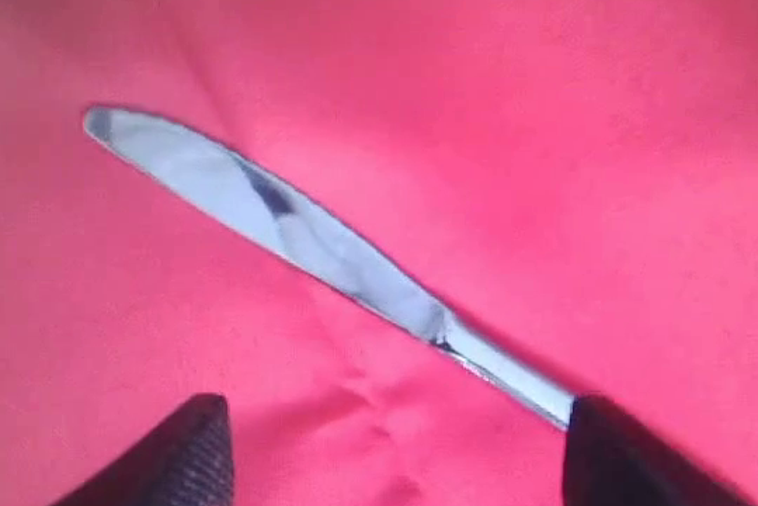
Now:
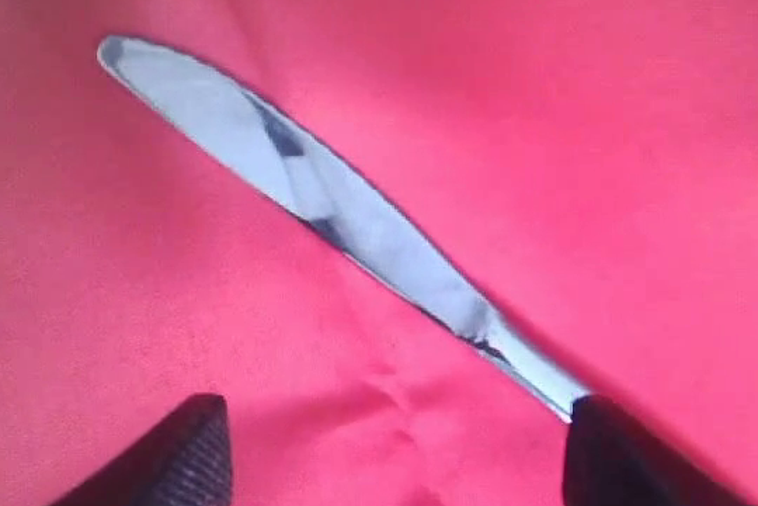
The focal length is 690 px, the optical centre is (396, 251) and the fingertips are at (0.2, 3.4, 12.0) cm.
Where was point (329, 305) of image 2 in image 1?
[300, 320]
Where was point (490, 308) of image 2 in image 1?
[446, 311]
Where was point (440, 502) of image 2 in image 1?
[417, 489]
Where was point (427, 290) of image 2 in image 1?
[388, 300]
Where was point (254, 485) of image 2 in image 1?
[247, 486]
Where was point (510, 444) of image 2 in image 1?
[476, 431]
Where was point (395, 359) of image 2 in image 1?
[364, 363]
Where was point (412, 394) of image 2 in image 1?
[383, 394]
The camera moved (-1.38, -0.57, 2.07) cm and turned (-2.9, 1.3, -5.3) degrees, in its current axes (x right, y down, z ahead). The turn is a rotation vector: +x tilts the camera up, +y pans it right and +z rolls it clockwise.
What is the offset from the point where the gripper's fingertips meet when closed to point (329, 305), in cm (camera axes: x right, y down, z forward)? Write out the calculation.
In image 1: (300, 320)
Lens distortion: small
With the camera's turn undone = (300, 320) rotated by (2.9, -1.3, 5.3) degrees = (280, 275)
Disparity in x = 280 - 329 = -49 px
Pixels from centre = 280 - 396 = -116 px
Depth = (focal length · move right - pixels from centre · move ahead) / disparity = (690 · (-1.38) - (-116) · 2.07) / (-49) = (-952.2 - (-240.12)) / (-49) = -712.08 / (-49) = 14.5 cm
Right of the camera = (x - centre x) · depth / focal length = (329 - 396) · 14.5 / 690 = -1.4 cm
Down from the camera = (y - centre y) · depth / focal length = (305 - 251) · 14.5 / 690 = 1.1 cm
From the fingertips = (right, down, depth) - fingertips = (-1.4, 1.1, 14.5) - (0.2, 3.4, 12.0) = (-1.6, -2.3, 2.5) cm
Would the fingertips close on that exact spot? no
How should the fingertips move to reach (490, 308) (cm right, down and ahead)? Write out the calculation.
In image 1: (446, 311)
Lens distortion: small
With the camera's turn undone = (446, 311) rotated by (2.9, -1.3, 5.3) degrees = (426, 280)
Disparity in x = 426 - 490 = -64 px
Pixels from centre = 426 - 396 = 30 px
Depth = (focal length · move right - pixels from centre · move ahead) / disparity = (690 · (-1.38) - 30 · 2.07) / (-64) = (-952.2 - 62.1) / (-64) = -1014.3 / (-64) = 15.8 cm
Right of the camera = (x - centre x) · depth / focal length = (490 - 396) · 15.8 / 690 = 2.2 cm
Down from the camera = (y - centre y) · depth / focal length = (308 - 251) · 15.8 / 690 = 1.3 cm
From the fingertips = (right, down, depth) - fingertips = (2.2, 1.3, 15.8) - (0.2, 3.4, 12.0) = (2.0, -2.1, 3.8) cm
Would the fingertips close on that exact spot? no
